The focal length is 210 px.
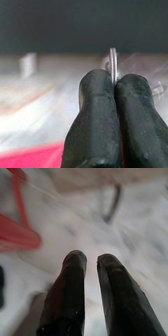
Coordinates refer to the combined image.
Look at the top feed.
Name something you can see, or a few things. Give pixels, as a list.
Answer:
- thin silver key ring (113, 63)

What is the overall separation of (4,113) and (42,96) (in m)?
0.180

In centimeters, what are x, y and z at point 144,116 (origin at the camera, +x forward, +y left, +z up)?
(6.3, -1.8, -1.0)

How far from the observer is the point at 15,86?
1022mm

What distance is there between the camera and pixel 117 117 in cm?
6.8

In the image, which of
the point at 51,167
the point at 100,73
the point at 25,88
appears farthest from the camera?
the point at 25,88

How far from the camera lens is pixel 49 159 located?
0.364 metres

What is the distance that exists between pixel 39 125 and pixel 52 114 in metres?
0.074

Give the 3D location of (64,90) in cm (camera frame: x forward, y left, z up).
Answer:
(104.6, 9.7, -3.4)

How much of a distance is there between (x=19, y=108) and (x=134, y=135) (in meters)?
0.937

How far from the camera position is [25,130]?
2.901 feet

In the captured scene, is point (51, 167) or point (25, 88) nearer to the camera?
point (51, 167)

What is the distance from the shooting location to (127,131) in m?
0.062

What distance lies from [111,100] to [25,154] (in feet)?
1.083

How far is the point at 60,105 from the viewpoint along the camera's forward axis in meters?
0.985

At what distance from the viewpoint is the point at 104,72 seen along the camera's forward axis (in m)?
0.095

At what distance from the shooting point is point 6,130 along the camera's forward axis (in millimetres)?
876
